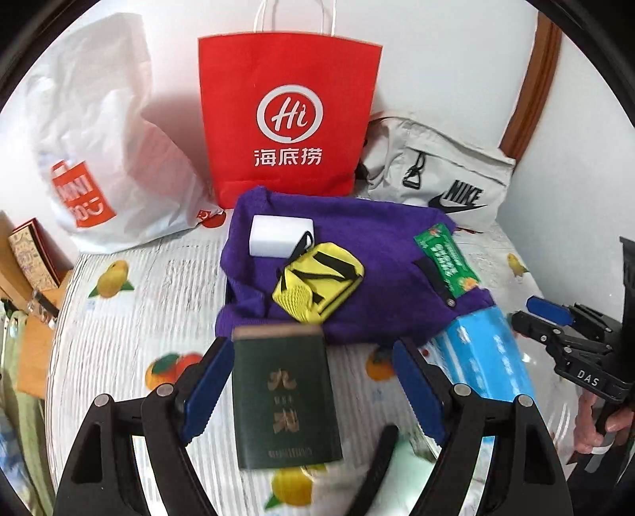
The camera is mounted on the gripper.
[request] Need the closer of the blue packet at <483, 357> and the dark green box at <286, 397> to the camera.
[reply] the dark green box
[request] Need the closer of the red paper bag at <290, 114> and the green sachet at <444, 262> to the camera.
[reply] the red paper bag
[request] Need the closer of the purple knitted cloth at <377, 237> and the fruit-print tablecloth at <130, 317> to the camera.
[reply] the fruit-print tablecloth
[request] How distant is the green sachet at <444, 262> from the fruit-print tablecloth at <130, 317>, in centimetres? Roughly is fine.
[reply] 44 centimetres
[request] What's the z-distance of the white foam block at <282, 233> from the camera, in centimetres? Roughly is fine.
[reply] 30 centimetres
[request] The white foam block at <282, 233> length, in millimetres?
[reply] 80 millimetres
